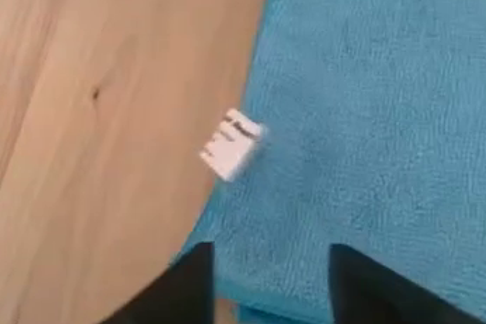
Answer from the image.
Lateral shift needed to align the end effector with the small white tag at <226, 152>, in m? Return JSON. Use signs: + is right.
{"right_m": -0.016}
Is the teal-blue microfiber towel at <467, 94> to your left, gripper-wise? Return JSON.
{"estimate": false}
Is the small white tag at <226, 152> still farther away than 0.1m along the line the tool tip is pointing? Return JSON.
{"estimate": false}
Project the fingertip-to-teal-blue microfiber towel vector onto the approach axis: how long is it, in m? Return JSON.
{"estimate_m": 0.068}
